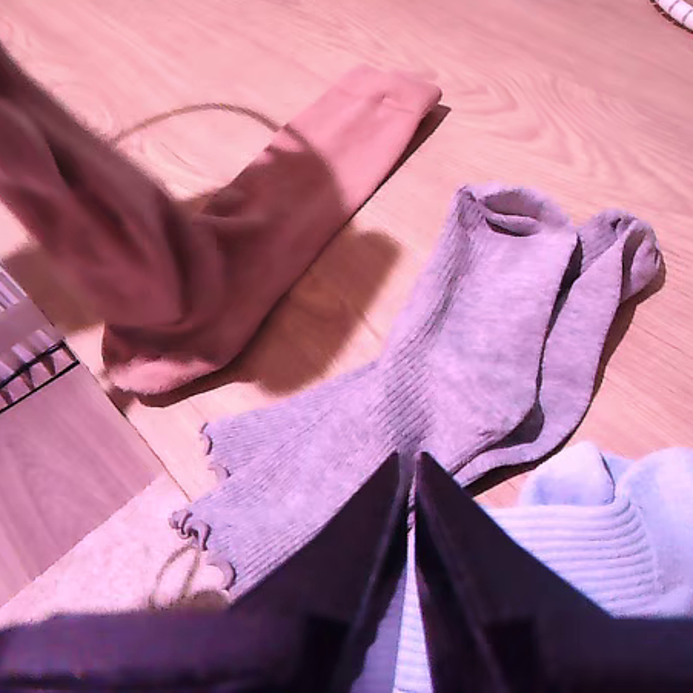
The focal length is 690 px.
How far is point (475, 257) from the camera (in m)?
0.342
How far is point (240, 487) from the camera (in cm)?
29.9
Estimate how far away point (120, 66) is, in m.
0.516
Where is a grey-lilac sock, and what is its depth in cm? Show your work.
Pixel: (447, 389)
Edge pixels: (240, 591), (566, 219)
Apparent span = √((566 - 240)² + (591 - 219)²) = 495 px
True span ≈ 21.9 cm
Distance from the camera = focal length × true span / apparent span = 690 × 21.9 / 495 = 30.5 cm
